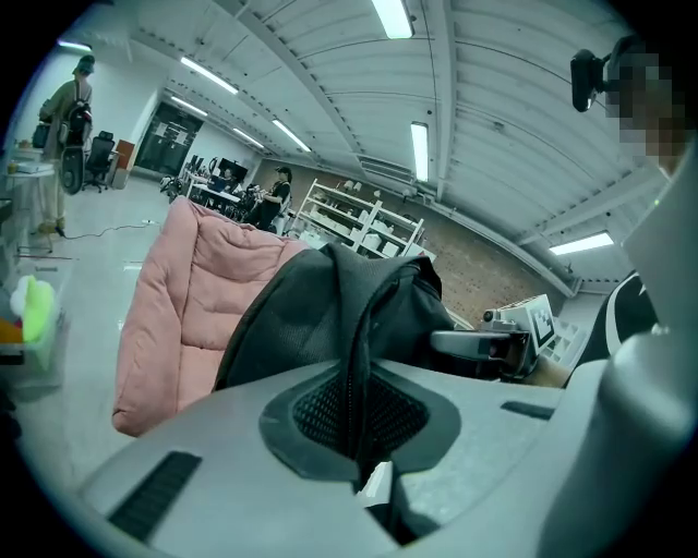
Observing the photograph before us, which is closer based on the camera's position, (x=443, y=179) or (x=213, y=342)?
(x=213, y=342)

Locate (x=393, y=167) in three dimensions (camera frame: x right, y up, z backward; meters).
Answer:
(0.895, 2.350, -3.033)

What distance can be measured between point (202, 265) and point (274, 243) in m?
0.328

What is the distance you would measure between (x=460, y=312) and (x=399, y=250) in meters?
2.003

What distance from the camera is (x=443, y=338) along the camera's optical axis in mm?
171

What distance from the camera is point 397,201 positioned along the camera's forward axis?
3757 mm

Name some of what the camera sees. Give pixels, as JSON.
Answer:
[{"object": "pink chair", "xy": [175, 306]}, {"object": "backpack", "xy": [317, 315]}]

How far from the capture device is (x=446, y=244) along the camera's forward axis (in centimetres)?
341.3

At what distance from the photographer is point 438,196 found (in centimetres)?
309.7

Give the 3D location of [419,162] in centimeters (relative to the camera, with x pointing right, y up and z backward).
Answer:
(105.3, 177.7, -211.7)

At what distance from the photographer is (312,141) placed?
3747 millimetres

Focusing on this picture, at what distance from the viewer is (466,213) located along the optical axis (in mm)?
3115

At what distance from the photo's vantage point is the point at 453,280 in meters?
3.364

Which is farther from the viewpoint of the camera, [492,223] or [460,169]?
[492,223]

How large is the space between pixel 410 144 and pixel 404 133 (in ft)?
0.822

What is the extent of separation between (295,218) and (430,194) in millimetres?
3537

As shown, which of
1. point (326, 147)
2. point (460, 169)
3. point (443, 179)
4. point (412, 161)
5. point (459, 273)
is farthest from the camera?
point (326, 147)

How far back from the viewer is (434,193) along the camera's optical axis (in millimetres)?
3112
